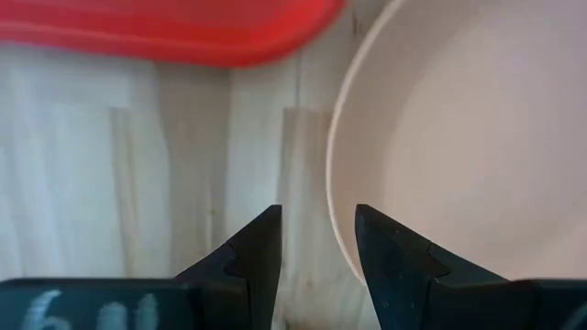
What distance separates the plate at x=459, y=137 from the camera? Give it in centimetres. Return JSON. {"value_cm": 19.9}
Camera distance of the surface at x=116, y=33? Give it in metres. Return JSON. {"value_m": 0.141}
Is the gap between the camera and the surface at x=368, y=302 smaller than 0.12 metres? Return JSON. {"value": false}
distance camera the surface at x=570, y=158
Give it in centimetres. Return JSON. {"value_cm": 21.2}
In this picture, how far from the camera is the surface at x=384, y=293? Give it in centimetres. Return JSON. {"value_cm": 8.1}
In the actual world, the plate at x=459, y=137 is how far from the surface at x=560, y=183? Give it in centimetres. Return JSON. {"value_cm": 9.4}
